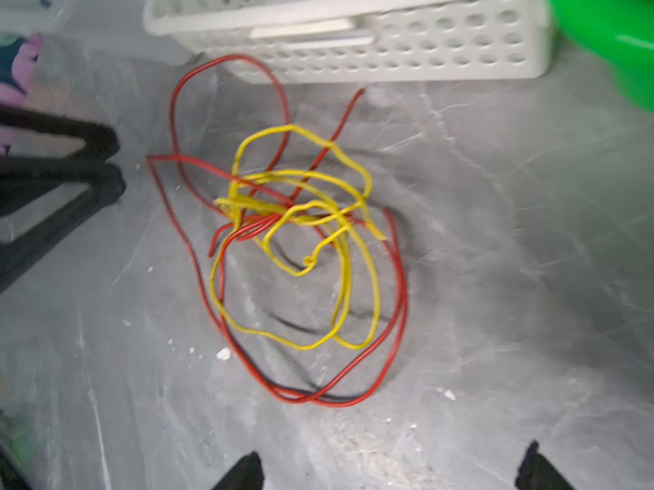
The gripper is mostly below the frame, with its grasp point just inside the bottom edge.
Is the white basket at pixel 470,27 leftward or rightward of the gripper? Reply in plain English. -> For the white basket at pixel 470,27, it's right.
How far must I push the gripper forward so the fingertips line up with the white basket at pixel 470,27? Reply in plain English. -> Roughly 0.134 m ahead of the tips.
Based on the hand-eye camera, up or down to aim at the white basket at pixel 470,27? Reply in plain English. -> In the picture, up.
